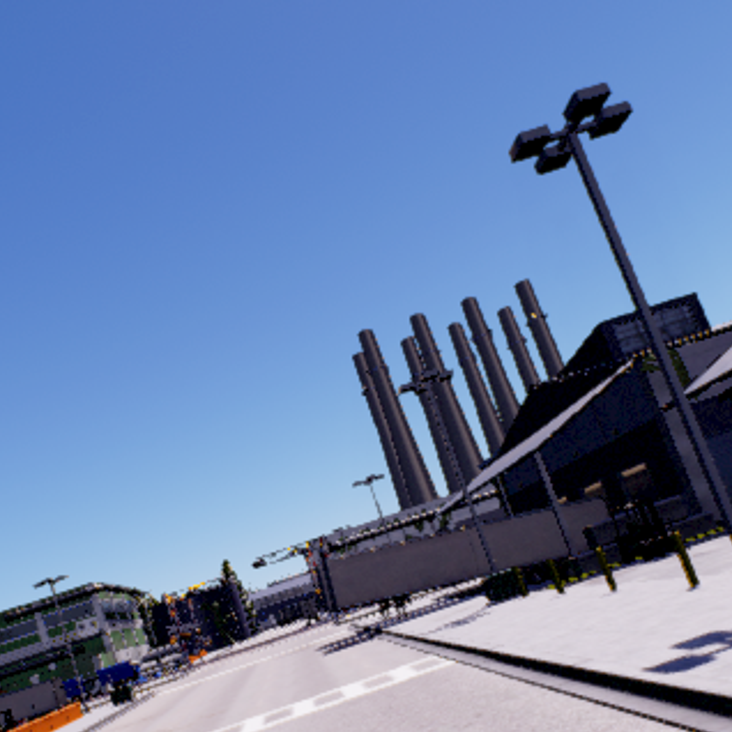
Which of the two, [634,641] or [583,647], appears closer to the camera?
[634,641]

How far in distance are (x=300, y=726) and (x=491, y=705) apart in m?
5.76

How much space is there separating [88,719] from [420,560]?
2251cm

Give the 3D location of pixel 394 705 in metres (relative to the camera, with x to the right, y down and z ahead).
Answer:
(0.60, 7.03, 14.20)

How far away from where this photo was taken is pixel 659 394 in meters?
33.0

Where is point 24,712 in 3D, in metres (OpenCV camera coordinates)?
(-32.15, 32.57, 62.06)

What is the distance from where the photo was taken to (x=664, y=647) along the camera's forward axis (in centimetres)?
1057

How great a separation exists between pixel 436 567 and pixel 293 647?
18.6 m

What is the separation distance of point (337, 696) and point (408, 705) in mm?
5172

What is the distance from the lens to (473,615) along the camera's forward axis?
26155mm

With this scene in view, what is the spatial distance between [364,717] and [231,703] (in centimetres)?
1348

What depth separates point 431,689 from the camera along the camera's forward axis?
14764 mm

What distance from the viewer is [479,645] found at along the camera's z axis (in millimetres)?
17054

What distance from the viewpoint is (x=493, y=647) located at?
628 inches

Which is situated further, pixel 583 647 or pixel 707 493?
pixel 707 493

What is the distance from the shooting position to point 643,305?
1571 cm

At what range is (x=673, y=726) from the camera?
302 inches

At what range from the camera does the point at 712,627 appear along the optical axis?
1099cm

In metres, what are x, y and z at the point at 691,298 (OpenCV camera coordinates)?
(15.56, -2.73, 38.29)

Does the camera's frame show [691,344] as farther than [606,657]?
Yes

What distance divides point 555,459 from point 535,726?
120ft

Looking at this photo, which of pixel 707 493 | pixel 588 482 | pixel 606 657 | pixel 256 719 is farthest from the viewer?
pixel 588 482

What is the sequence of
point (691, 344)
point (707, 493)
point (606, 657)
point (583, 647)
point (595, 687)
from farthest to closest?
point (691, 344), point (707, 493), point (583, 647), point (606, 657), point (595, 687)
